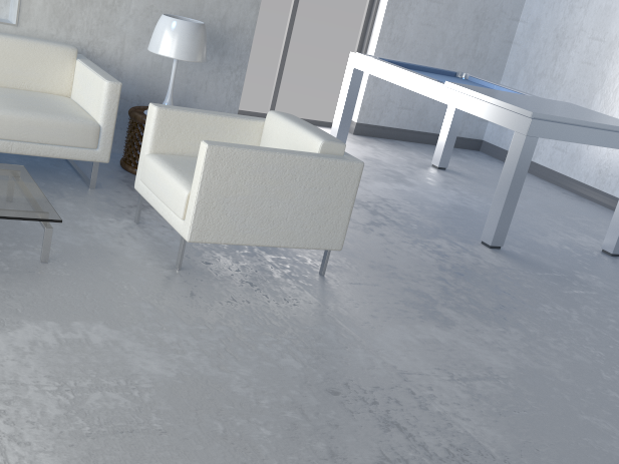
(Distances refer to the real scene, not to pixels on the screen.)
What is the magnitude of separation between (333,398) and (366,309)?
3.21ft

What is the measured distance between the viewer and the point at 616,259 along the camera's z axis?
608 centimetres

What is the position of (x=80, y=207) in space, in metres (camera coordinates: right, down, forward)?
(-1.15, -0.12, 4.43)

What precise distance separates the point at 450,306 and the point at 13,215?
208cm

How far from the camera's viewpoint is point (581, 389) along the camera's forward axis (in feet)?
12.2

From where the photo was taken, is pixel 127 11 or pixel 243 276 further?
pixel 127 11

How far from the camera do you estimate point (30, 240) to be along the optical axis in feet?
12.6

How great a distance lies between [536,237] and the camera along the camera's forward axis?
6.15 meters

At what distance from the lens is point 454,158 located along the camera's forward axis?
8444 millimetres

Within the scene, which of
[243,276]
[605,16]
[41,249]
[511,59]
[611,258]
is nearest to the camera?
[41,249]

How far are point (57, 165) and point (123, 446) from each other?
9.61 feet

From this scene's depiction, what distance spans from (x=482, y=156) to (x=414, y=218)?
3316 millimetres

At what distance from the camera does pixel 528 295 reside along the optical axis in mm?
4807

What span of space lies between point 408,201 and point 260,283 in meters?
2.48

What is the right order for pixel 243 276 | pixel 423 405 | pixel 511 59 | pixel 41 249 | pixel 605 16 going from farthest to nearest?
pixel 511 59, pixel 605 16, pixel 243 276, pixel 41 249, pixel 423 405

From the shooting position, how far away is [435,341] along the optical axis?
383 cm

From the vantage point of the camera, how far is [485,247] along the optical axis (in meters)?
5.57

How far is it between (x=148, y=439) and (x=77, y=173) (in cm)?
276

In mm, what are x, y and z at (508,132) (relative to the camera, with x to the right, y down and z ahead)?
(1942, -968, 8920)

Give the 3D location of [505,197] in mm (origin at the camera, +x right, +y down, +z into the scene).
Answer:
(1178, -203, 5469)

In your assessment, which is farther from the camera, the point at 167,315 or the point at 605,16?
the point at 605,16

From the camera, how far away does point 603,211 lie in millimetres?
7602
